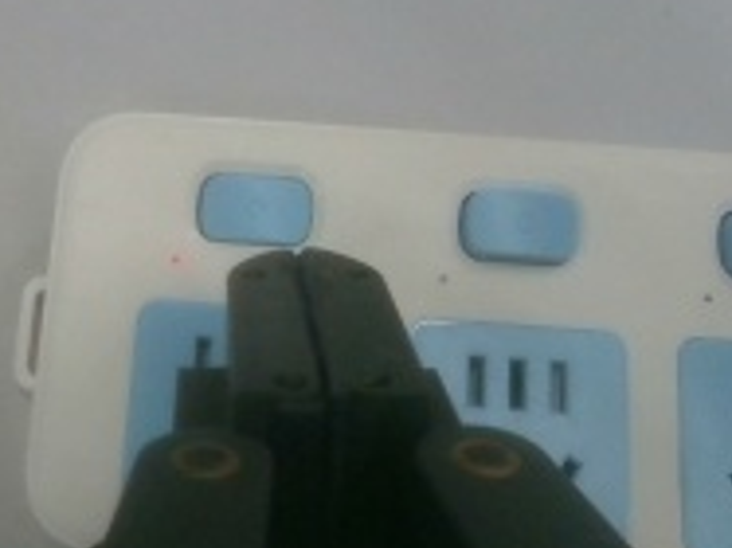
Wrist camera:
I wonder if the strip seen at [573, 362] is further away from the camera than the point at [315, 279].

Yes

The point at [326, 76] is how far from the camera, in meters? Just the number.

0.174

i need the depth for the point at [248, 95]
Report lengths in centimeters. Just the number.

17.1

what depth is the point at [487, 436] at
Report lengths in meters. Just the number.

0.078

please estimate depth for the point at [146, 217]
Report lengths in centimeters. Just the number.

13.4

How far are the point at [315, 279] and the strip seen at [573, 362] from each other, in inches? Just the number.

2.2

